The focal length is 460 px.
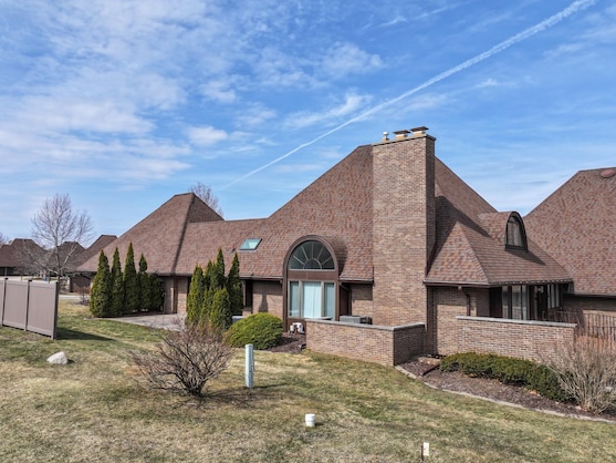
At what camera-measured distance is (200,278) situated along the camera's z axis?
21554 millimetres

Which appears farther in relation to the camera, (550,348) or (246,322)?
(246,322)

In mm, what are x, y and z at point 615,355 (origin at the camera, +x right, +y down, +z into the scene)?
(7227, 2899, 10860)

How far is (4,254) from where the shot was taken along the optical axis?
247ft

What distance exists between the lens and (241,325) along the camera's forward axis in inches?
716

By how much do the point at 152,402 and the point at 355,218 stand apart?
43.6ft

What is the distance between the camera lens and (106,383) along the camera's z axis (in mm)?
10711

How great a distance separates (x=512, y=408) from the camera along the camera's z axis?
1117cm

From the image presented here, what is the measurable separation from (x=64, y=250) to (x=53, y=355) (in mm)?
47090

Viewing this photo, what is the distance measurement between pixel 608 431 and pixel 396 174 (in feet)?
35.2

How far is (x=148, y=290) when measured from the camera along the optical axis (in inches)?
1070

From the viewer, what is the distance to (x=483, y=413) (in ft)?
34.2

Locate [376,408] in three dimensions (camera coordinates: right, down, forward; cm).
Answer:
(154, 396, 1039)

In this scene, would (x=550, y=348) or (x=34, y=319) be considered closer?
(x=550, y=348)

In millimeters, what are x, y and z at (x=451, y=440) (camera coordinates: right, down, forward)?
(2591, 3757, 8338)

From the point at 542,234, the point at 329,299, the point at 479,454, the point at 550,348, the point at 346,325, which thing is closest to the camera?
the point at 479,454

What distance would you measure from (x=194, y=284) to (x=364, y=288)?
807cm

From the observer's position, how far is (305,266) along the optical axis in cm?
2018

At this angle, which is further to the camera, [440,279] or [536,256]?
[536,256]

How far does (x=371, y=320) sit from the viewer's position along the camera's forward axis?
18.4 m

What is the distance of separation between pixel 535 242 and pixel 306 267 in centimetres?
1194

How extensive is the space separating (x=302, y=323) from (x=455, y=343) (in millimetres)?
6519

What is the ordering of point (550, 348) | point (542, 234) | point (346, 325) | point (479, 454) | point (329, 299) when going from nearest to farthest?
point (479, 454)
point (550, 348)
point (346, 325)
point (329, 299)
point (542, 234)
